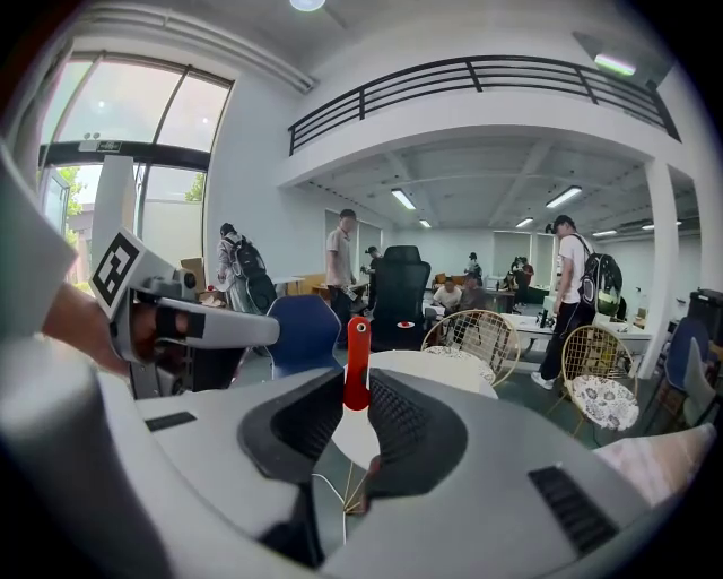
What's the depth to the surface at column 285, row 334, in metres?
0.89 meters
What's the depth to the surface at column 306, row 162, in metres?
2.18 meters
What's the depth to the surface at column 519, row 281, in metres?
3.40 meters
